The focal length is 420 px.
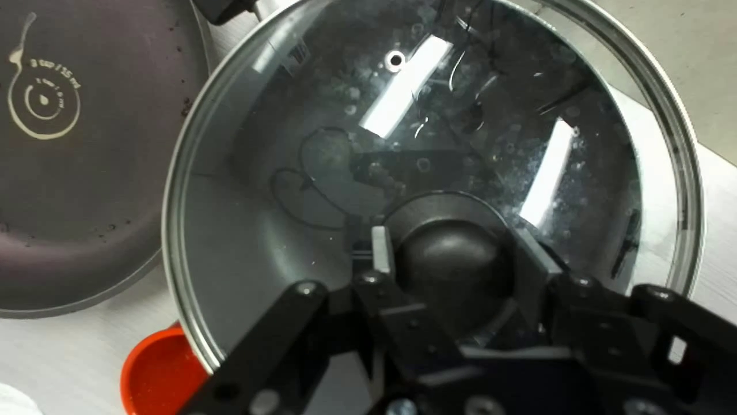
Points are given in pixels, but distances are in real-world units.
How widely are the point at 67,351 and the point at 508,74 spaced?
0.412 m

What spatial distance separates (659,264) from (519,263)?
0.101 meters

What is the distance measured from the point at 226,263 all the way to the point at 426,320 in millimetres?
137

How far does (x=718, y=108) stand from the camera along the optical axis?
113.5cm

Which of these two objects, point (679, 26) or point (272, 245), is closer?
point (272, 245)

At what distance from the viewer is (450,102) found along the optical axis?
0.632 feet

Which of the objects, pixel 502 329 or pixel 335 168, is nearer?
pixel 502 329

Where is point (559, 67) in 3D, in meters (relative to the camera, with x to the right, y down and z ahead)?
(0.086, -0.064, 0.191)

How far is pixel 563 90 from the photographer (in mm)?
193

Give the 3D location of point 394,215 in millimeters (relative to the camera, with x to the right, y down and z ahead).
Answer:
(10, 2, 170)

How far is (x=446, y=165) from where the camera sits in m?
0.196

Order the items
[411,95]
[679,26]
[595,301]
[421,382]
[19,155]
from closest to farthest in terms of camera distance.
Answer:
[421,382], [595,301], [411,95], [19,155], [679,26]

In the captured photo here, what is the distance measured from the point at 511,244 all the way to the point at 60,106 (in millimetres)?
350

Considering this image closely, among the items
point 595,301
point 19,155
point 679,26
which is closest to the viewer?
point 595,301

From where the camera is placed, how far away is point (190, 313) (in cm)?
20.8

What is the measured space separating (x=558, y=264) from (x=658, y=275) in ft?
0.339

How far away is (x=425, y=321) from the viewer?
0.323 feet

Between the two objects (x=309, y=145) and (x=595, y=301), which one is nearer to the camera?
(x=595, y=301)

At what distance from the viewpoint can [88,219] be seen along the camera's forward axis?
340mm

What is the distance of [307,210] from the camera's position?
201mm

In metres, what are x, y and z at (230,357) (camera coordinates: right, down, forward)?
(-0.030, 0.032, 0.092)

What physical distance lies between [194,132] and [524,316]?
16.1 cm

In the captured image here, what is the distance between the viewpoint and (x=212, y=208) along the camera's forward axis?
203mm
